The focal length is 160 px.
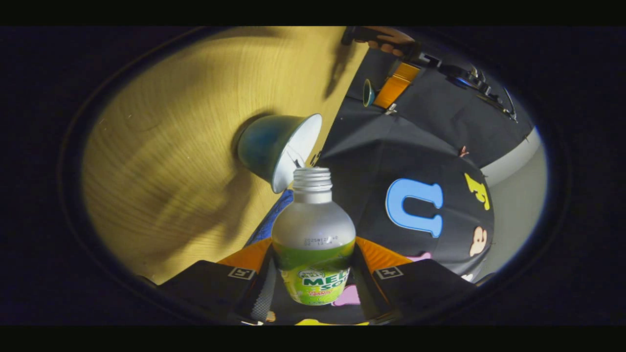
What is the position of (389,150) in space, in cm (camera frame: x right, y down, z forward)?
(28.7, -12.7, 53.7)

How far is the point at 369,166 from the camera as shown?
1.853 feet

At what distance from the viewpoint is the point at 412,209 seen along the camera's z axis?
513 millimetres

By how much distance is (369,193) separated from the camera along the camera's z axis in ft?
1.859

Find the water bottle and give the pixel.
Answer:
(313, 234)

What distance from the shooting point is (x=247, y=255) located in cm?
9.6

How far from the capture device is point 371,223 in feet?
1.790

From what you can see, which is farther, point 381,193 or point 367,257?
point 381,193

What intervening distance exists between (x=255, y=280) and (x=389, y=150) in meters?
0.602

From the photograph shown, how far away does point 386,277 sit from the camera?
0.065m

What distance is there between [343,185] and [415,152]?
329 millimetres

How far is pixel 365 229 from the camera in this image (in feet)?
1.805

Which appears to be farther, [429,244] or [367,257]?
[429,244]

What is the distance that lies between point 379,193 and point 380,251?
1.624 ft

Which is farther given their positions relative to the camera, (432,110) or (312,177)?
(432,110)

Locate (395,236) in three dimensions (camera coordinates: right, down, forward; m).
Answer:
(0.313, 0.247, 0.503)

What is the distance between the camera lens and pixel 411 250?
1.534 feet

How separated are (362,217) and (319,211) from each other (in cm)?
51.9
